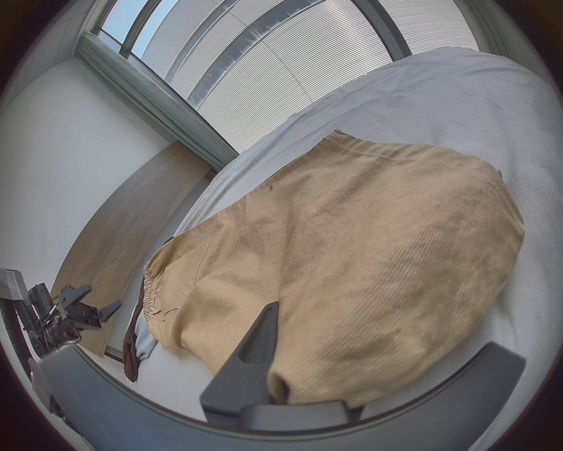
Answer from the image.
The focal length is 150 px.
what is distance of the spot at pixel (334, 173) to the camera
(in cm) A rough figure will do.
~14 cm
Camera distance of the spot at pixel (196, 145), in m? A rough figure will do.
~1.03 m
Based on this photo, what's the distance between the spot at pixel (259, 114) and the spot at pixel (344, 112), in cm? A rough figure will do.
~89 cm
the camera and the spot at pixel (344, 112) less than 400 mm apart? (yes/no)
yes
